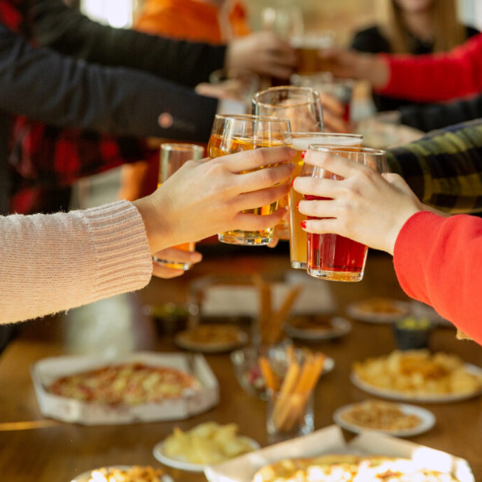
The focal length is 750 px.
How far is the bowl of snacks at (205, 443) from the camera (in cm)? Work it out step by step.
Edges: (155, 458), (254, 440)
True span ≈ 17.1 cm
Apparent span = √((254 - 155)² + (458 - 440)²) = 101 px
Depth = focal length · true span / apparent span = 750 · 17.1 / 101 = 127.0 cm
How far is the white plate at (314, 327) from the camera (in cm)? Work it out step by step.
Edges: (285, 328), (351, 327)
True span ≈ 18.1 cm
Apparent span = √((351 - 285)² + (328 - 327)²) = 66 px
Depth = focal length · true span / apparent span = 750 · 18.1 / 66 = 205.7 cm
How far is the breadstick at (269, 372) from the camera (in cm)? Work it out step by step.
Edges: (262, 356), (274, 392)
True span ≈ 7.1 cm
Apparent span = √((274 - 262)² + (392 - 356)²) = 38 px
Depth = focal length · true span / apparent span = 750 · 7.1 / 38 = 140.1 cm
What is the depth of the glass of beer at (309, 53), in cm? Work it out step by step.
Edges: (290, 44), (334, 44)
True span ≈ 11.5 cm
Apparent span = 334 - 290 = 44 px
Depth = focal length · true span / apparent span = 750 · 11.5 / 44 = 196.0 cm
